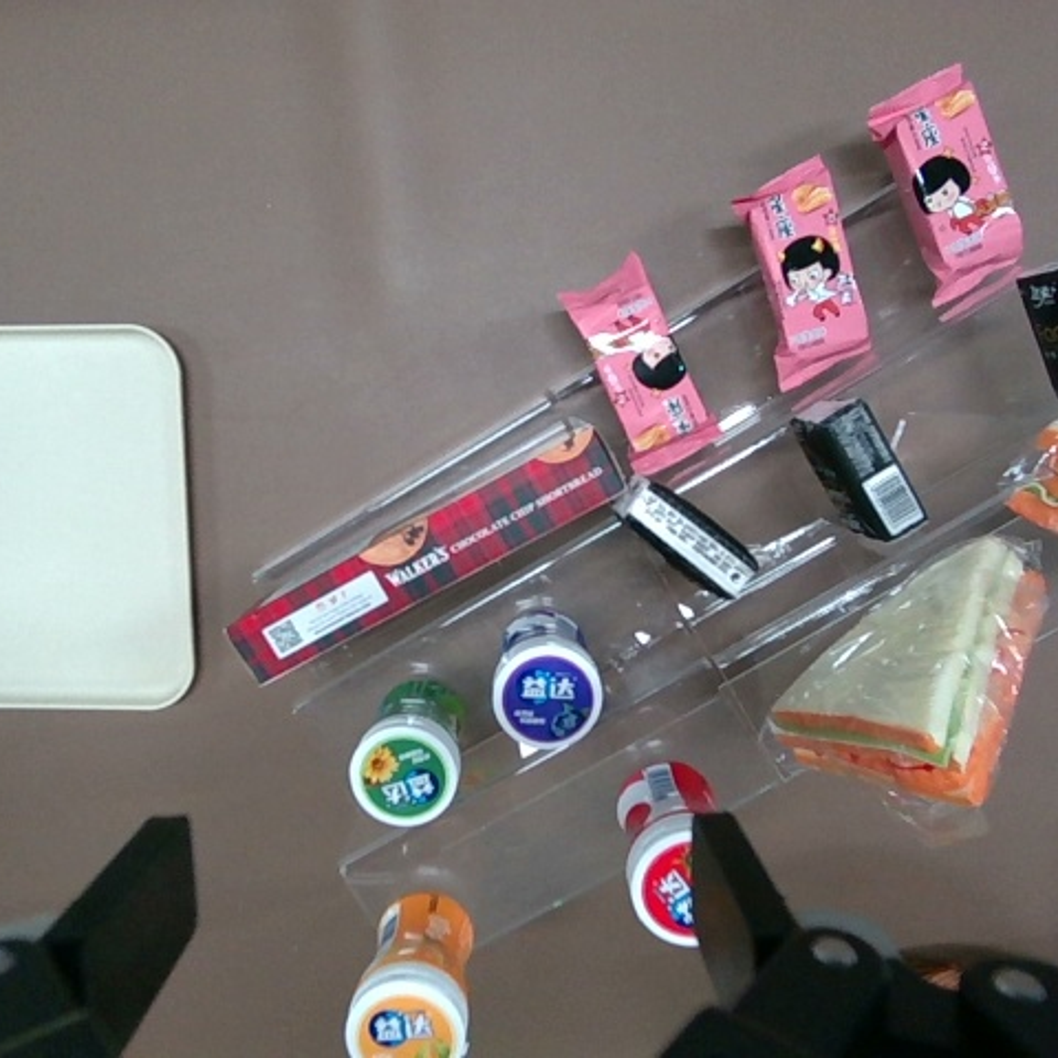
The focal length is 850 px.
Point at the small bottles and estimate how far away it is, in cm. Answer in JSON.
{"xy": [439, 929], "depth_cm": 42.6}
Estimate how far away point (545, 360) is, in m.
0.566
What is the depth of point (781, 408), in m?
0.561
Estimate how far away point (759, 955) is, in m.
0.103
